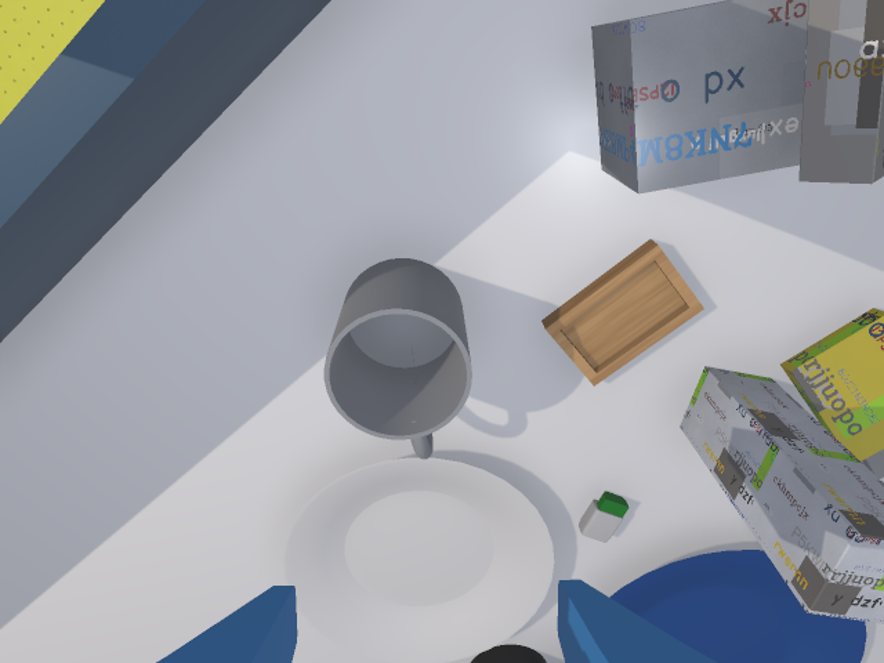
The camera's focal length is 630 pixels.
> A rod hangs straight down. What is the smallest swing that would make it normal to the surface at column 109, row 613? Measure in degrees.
0
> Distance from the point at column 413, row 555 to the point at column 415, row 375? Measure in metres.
0.177
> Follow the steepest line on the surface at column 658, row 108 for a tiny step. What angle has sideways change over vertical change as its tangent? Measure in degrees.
90
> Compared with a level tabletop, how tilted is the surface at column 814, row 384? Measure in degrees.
13
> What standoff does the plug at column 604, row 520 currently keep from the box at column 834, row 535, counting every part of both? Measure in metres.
0.074
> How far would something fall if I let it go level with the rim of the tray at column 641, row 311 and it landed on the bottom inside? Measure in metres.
0.008
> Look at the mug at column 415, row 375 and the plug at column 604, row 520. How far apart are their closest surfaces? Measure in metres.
0.159
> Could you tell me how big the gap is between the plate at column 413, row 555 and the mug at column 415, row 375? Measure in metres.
0.030
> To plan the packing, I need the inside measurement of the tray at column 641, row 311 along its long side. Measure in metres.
0.077
